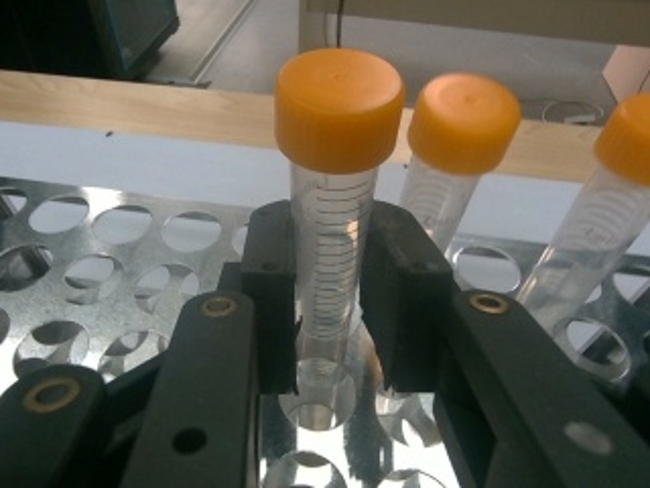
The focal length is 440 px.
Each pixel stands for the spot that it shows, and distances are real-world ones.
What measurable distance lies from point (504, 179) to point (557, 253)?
6.71 inches

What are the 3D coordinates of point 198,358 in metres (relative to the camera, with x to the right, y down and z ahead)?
(-0.018, 0.016, 0.060)

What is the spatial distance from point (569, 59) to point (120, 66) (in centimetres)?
179.8

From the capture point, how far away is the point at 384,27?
2.075m

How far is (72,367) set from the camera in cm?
5.9

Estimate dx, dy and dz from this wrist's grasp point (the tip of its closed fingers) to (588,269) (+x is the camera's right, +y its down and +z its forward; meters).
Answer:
(0.067, 0.000, 0.007)

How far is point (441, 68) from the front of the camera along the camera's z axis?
6.018 ft

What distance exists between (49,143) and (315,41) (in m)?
1.260

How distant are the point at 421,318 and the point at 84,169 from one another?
0.850ft

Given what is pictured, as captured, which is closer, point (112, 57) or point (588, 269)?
point (588, 269)

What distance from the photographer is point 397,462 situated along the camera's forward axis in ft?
0.275

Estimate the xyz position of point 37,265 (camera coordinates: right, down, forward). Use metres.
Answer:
(-0.088, 0.007, 0.129)

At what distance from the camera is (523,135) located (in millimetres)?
352

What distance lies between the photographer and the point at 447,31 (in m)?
2.070

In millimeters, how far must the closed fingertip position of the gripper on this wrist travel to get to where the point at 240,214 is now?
48

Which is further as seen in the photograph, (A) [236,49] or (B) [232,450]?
(A) [236,49]

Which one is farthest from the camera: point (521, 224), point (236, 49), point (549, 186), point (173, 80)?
point (236, 49)

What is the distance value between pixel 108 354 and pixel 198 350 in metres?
0.051

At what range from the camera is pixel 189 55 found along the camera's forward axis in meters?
1.792

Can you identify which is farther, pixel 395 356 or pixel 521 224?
pixel 521 224

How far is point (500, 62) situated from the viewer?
74.62 inches

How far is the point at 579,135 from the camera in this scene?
0.356 metres

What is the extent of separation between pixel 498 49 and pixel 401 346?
221.0 centimetres

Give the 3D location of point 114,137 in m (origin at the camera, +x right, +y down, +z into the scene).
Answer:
(-0.143, -0.072, 0.290)

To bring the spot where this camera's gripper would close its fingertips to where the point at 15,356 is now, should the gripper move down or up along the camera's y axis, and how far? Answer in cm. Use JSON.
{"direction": "down", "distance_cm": 2.3}

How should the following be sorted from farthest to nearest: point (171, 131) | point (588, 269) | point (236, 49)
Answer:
point (236, 49) > point (171, 131) > point (588, 269)

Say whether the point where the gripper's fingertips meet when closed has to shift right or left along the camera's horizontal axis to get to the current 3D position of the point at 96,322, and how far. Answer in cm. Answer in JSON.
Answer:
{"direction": "left", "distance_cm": 6.3}
